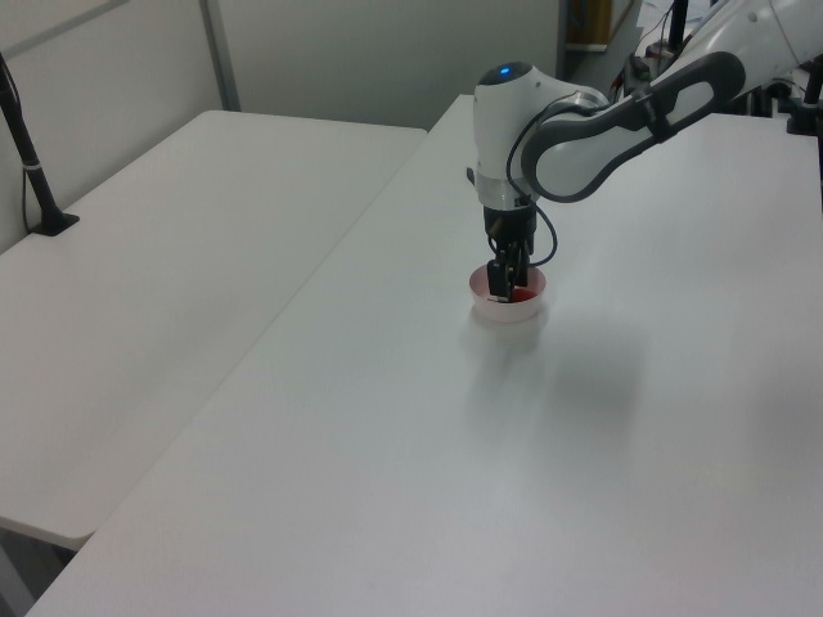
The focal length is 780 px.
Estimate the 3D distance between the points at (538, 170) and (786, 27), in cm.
29.4
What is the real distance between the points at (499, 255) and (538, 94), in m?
0.233
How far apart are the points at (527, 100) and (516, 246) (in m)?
0.224
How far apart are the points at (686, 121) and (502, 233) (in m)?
0.300
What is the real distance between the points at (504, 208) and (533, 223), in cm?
5.8
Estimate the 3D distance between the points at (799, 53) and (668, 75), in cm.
13.6
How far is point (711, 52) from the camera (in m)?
0.835
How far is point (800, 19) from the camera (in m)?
0.812
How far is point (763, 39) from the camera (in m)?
0.830
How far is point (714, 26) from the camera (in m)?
0.849
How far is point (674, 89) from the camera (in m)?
0.847
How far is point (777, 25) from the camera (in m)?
0.821
